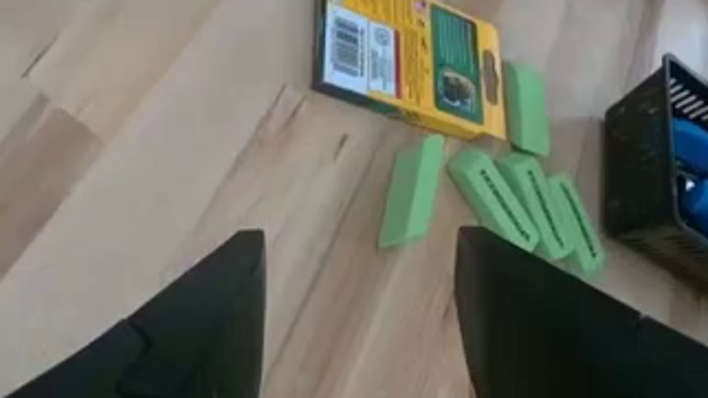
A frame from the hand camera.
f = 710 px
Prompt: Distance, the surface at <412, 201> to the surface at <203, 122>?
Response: about 9.7 cm

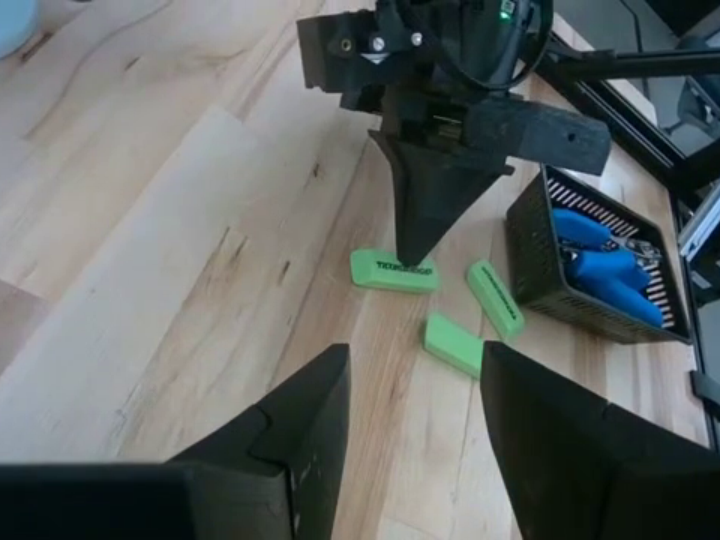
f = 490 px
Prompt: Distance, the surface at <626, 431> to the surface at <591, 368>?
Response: about 35.3 cm

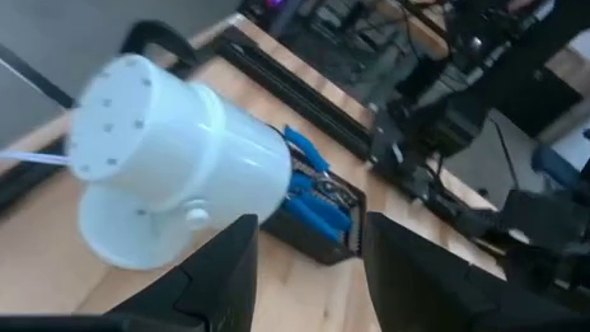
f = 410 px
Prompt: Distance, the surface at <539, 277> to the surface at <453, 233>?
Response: about 39.0 cm

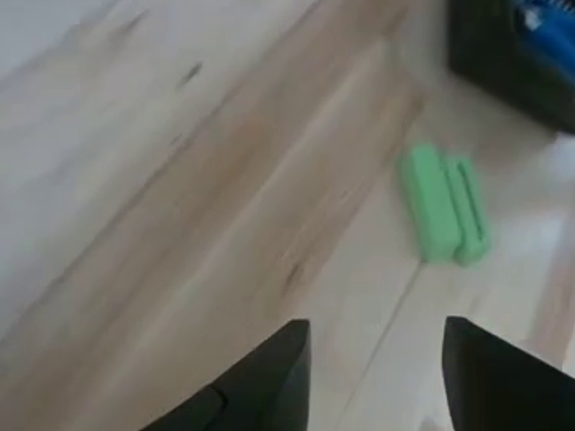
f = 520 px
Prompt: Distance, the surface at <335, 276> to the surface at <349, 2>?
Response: about 14.4 cm

